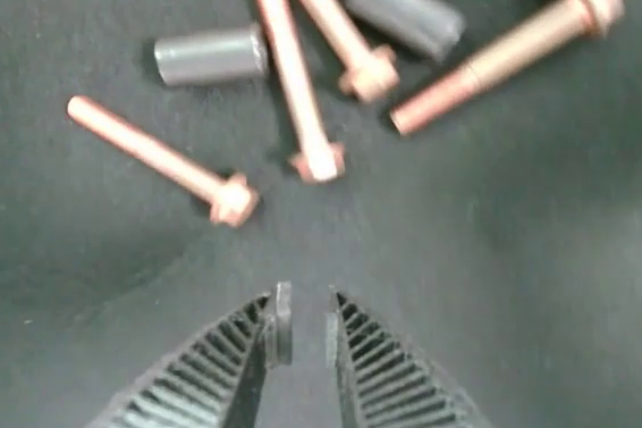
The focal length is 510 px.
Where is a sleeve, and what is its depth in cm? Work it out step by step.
Location: (209, 55)
Endpoints: (157, 67), (265, 48)
Span in pixels = √((265 - 157)² + (67 - 48)²) = 110 px
Actual span ≈ 3.6 cm
Distance from the camera = focal length · actual span / span in pixels = 510 · 3.6 / 110 = 16.7 cm
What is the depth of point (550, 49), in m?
0.166
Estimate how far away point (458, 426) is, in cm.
8.7
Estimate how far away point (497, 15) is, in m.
0.168
